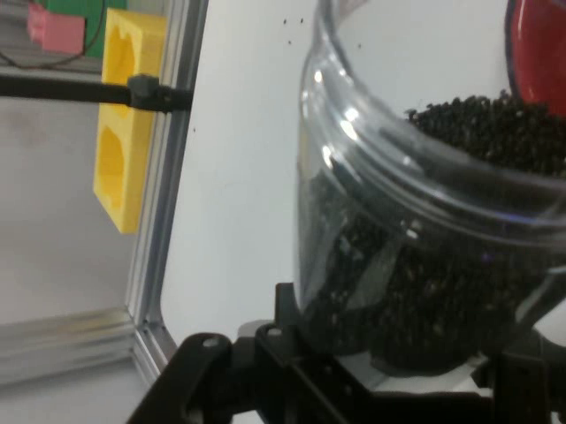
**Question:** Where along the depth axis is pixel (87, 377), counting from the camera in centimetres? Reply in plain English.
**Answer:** The estimated depth of pixel (87, 377) from the camera is 74.8 centimetres.

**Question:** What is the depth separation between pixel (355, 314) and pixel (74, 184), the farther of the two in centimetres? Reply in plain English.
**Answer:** The extra depth of pixel (74, 184) over pixel (355, 314) is 104.1 centimetres.

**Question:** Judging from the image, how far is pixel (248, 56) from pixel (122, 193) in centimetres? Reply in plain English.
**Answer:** Measured in 3D, the distance from pixel (248, 56) to pixel (122, 193) is 36.4 centimetres.

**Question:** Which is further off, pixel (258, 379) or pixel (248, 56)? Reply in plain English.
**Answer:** Of the two, pixel (258, 379) and pixel (248, 56), the farther is pixel (248, 56).

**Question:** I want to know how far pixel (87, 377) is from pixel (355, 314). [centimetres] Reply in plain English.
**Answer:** A string stretched from pixel (87, 377) to pixel (355, 314) would measure 71.7 centimetres.

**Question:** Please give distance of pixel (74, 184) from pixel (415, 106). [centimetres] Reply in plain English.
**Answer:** Measured point to point, pixel (74, 184) and pixel (415, 106) are 100.4 centimetres apart.

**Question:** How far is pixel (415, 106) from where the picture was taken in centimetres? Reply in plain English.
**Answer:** Pixel (415, 106) lies at roughly 31.3 centimetres from the camera.

